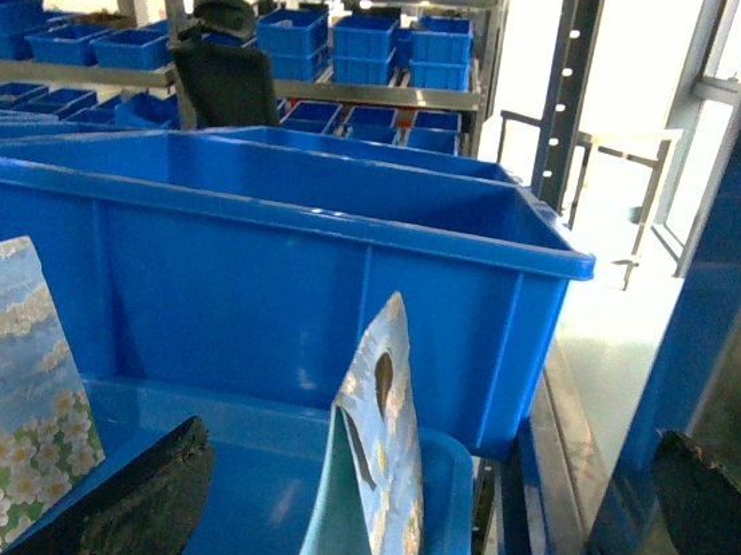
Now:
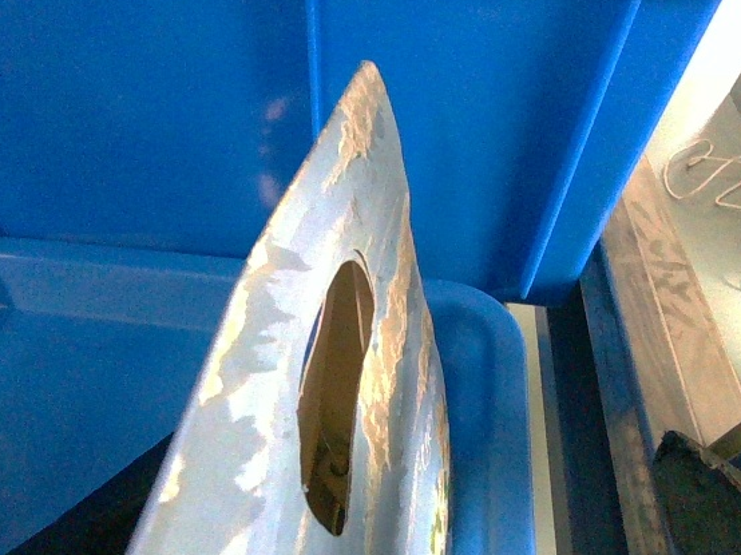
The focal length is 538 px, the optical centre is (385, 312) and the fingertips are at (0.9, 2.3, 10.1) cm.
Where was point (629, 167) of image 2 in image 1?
[533, 371]
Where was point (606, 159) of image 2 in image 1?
[518, 368]
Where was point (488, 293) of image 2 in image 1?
[454, 438]
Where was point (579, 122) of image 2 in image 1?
[500, 340]
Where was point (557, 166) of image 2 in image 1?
[489, 366]
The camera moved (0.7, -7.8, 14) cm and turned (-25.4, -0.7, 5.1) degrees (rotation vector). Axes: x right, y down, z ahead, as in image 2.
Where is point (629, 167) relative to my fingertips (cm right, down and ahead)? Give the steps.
Match in image 1: (533, 371)
Lens distortion: small
Without the rotation = (533, 371) rotated by (25.4, 0.7, -5.1) degrees = (543, 110)
Shift in x = 543 - 629 = -86 px
Pixels from centre = 543 - 385 = 158 px
Depth = (focal length × move right - pixels from centre × move ahead) / shift = (538 × 0.7 - 158 × 14) / (-86) = (376.6 - 2212) / (-86) = -1835.4 / (-86) = 21.3 cm
Right of the camera = (x - centre x) × depth / focal length = (629 - 385) × 21.3 / 538 = 9.7 cm
Down from the camera = (y - centre y) × depth / focal length = (167 - 312) × 21.3 / 538 = -5.7 cm
From the fingertips = (right, down, depth) - fingertips = (9.7, -5.7, 21.3) - (0.9, 2.3, 10.1) = (8.8, -8.0, 11.2) cm
Would the fingertips close on that exact spot? no
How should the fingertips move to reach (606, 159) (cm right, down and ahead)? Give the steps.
Match in image 1: (518, 368)
Lens distortion: small
Without the rotation = (518, 368) rotated by (25.4, 0.7, -5.1) degrees = (527, 108)
Shift in x = 527 - 606 = -79 px
Pixels from centre = 527 - 385 = 142 px
Depth = (focal length × move right - pixels from centre × move ahead) / shift = (538 × 0.7 - 142 × 14) / (-79) = (376.6 - 1988) / (-79) = -1611.4 / (-79) = 20.4 cm
Right of the camera = (x - centre x) × depth / focal length = (606 - 385) × 20.4 / 538 = 8.4 cm
Down from the camera = (y - centre y) × depth / focal length = (159 - 312) × 20.4 / 538 = -5.8 cm
From the fingertips = (right, down, depth) - fingertips = (8.4, -5.8, 20.4) - (0.9, 2.3, 10.1) = (7.5, -8.1, 10.3) cm
Would the fingertips close on that exact spot? no
